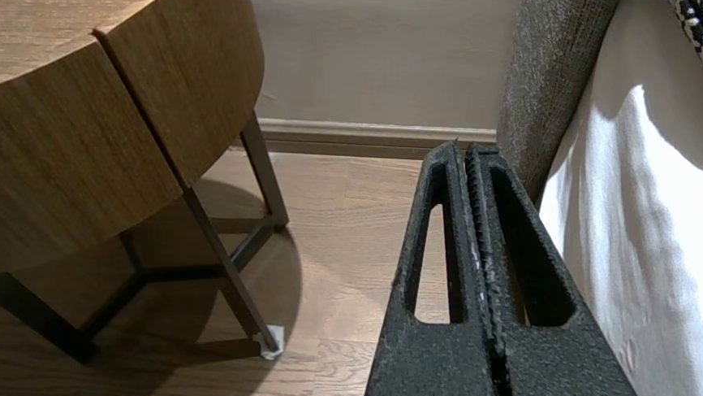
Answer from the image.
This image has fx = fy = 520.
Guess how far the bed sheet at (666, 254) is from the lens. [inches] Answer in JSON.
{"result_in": 11.6}

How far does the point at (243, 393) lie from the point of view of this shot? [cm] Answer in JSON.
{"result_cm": 75.6}

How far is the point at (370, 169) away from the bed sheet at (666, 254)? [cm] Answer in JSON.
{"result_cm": 75.8}

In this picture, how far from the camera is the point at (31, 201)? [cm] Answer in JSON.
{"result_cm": 36.8}

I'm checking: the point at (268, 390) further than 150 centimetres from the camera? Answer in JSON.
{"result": false}

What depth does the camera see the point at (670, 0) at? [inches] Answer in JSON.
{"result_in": 12.5}

